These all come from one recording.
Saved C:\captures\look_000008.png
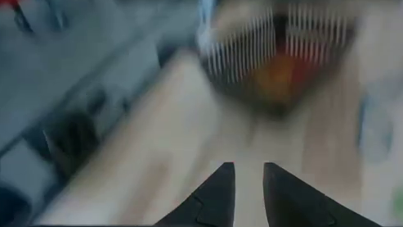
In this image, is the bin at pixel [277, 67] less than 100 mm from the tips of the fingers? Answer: No.
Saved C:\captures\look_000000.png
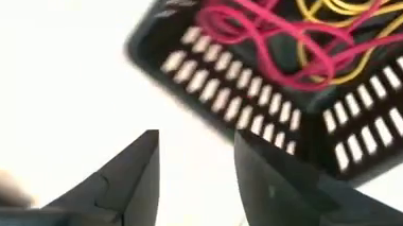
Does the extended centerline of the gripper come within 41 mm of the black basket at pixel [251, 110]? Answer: Yes.
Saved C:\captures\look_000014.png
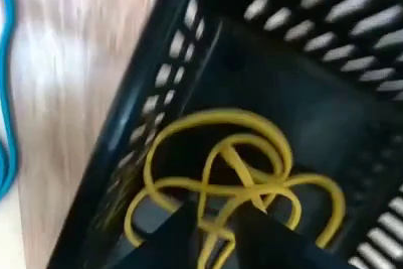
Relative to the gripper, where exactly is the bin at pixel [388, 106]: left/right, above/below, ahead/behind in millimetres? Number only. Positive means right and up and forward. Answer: (+57, +35, +11)
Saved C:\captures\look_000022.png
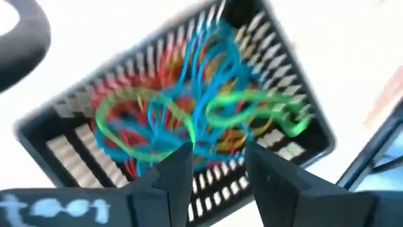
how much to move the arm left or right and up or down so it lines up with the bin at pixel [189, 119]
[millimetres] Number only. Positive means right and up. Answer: (-20, +3)
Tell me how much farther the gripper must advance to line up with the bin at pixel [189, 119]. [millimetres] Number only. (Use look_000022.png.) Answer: 39
